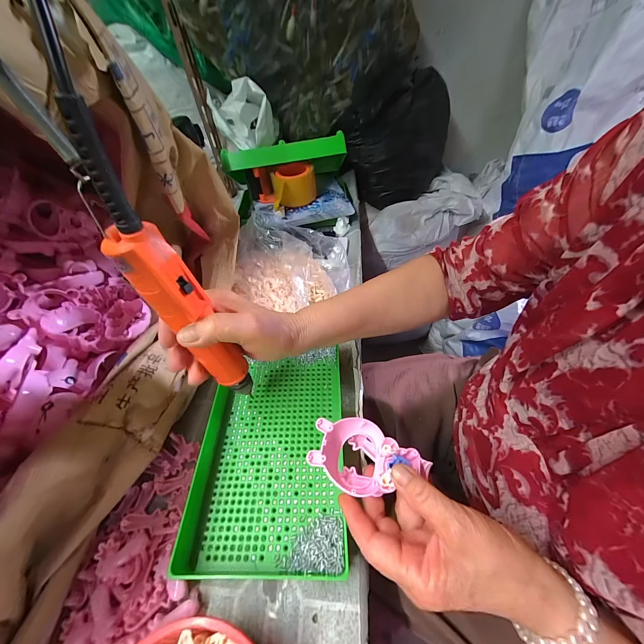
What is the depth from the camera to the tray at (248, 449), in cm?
30.5
